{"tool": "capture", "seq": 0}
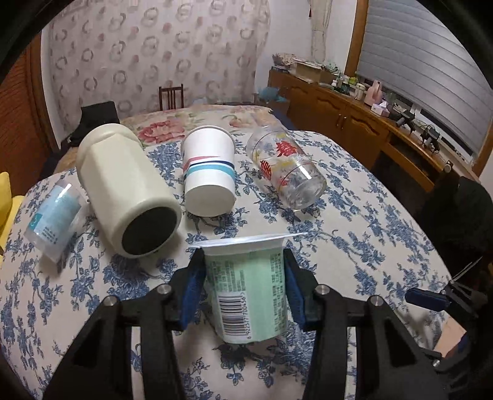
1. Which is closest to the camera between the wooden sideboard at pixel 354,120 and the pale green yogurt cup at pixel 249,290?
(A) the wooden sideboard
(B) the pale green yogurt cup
(B)
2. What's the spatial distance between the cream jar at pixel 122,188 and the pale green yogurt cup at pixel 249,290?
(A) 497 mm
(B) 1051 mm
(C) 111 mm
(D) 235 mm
(C)
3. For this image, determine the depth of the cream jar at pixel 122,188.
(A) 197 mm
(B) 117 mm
(B)
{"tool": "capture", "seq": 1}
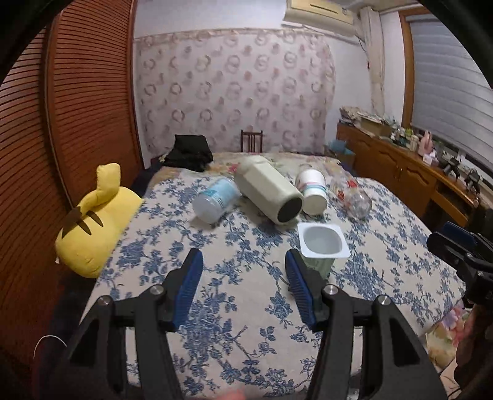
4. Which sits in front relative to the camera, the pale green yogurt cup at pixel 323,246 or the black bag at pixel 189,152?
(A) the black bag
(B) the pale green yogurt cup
(B)
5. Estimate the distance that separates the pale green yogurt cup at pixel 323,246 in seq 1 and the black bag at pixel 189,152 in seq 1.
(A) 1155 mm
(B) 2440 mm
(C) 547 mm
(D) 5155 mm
(A)
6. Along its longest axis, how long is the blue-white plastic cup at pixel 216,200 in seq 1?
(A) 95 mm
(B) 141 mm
(A)
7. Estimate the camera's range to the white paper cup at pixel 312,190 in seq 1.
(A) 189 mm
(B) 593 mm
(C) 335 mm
(C)
